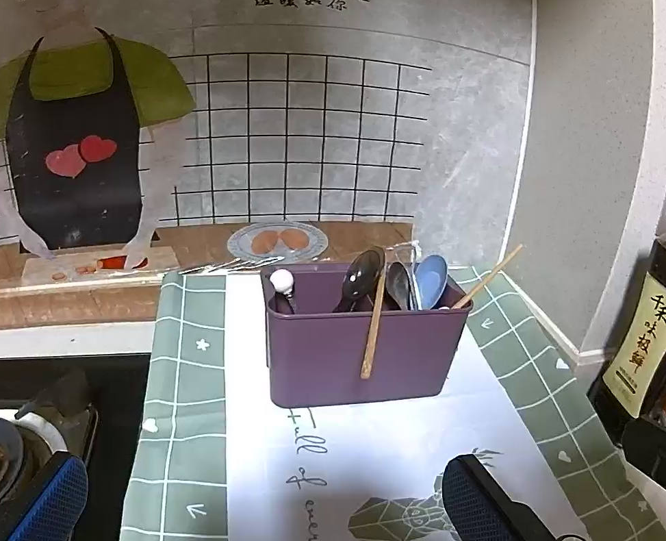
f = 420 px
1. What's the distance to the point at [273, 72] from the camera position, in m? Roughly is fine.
Around 0.41 m.
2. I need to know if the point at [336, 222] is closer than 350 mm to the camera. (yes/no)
No.
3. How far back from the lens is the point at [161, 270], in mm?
Around 476 mm.
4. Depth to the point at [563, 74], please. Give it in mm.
Around 405 mm.
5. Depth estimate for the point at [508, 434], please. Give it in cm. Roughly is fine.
Around 37 cm.
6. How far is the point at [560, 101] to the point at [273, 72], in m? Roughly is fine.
Around 0.33 m.
